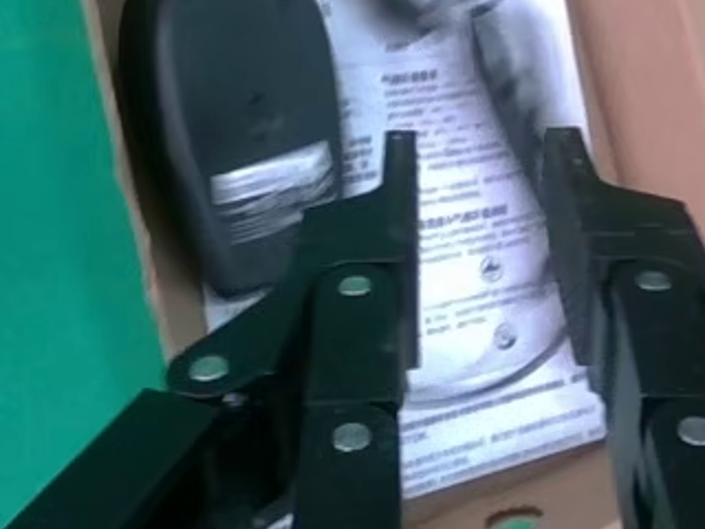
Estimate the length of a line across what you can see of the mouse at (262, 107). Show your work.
Real span ≈ 6.0 cm
Endpoints: (128, 138), (339, 91)
Span in pixels = √((339 − 128)² + (138 − 91)²) = 216 px
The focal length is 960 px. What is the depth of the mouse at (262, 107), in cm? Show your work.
Distance from the camera = focal length × real span ÷ span in pixels = 960 × 6.0 ÷ 216 = 26.7 cm
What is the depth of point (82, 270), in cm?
27.7
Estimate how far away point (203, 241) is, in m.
0.264
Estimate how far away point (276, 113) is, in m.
0.272
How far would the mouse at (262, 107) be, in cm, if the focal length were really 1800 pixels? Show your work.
Distance from the camera = focal length × real span ÷ span in pixels = 1800 × 6.0 ÷ 216 = 50.0 cm
